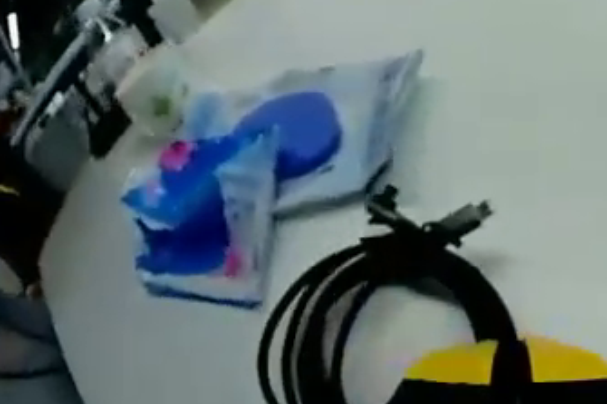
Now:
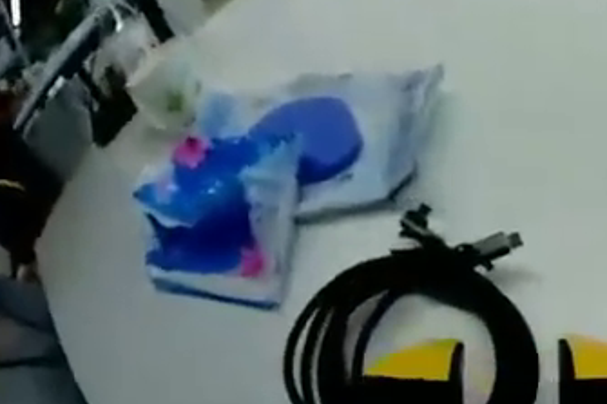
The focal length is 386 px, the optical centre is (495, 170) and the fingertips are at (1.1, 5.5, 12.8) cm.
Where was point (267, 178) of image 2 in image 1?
[242, 174]
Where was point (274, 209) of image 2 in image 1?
[251, 205]
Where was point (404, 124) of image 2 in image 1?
[380, 112]
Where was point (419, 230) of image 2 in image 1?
[388, 215]
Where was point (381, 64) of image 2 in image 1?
[364, 56]
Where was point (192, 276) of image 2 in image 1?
[180, 278]
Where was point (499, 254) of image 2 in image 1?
[469, 229]
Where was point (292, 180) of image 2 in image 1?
[270, 175]
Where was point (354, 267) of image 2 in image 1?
[326, 258]
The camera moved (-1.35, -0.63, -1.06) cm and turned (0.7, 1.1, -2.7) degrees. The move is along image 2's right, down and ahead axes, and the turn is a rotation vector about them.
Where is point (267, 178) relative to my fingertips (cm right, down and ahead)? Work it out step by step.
In image 1: (242, 174)
Lens distortion: too large to triangulate
Estimated depth ≈ 17.4 cm
Right of the camera ≈ -11.8 cm
Down from the camera ≈ 0.4 cm
Offset = (right, down, depth) - fingertips = (-11.8, 0.4, 17.4) - (1.1, 5.5, 12.8) = (-12.9, -5.1, 4.6) cm
Is that point where the fingertips would close? no
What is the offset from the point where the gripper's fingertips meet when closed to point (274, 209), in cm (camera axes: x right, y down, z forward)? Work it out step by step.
In image 1: (251, 205)
Lens distortion: too large to triangulate
Estimated depth ≈ 17.5 cm
Right of the camera ≈ -11.4 cm
Down from the camera ≈ 2.0 cm
Offset = (right, down, depth) - fingertips = (-11.4, 2.0, 17.5) - (1.1, 5.5, 12.8) = (-12.5, -3.5, 4.7) cm
Is that point where the fingertips would close? no
